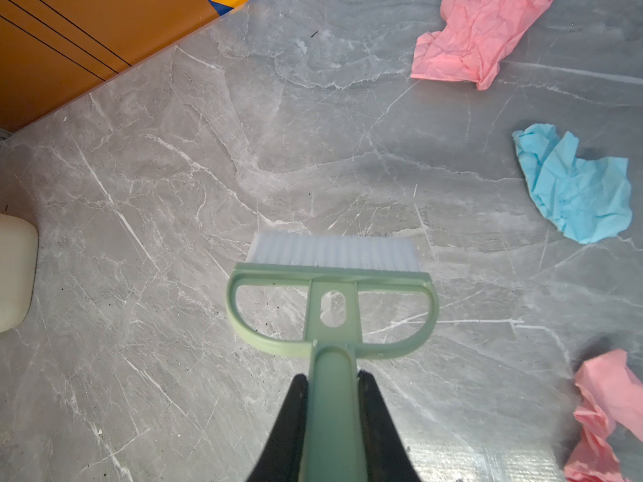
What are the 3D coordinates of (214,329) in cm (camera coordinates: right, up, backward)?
(-11.9, -9.3, -31.4)

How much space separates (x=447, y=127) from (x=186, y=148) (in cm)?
32.7

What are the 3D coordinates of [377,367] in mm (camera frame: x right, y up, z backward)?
(50, -103, -237)

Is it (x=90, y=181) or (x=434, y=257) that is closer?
(x=434, y=257)

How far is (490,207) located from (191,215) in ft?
1.10

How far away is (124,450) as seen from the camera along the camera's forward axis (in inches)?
13.54

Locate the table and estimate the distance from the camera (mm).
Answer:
(166,167), 386 mm

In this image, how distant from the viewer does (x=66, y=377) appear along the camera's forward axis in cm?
40.8

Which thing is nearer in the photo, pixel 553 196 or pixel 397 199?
pixel 553 196

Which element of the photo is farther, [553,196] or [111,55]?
[111,55]

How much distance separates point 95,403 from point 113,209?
0.820ft

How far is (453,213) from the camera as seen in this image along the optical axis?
22.8 centimetres

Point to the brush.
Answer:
(332, 292)

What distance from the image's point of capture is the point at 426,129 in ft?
0.81

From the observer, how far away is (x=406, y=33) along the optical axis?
268 millimetres

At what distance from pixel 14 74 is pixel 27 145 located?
127 mm

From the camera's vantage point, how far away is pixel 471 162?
228 mm

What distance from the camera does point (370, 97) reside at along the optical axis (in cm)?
27.5

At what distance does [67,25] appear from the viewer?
0.42 meters
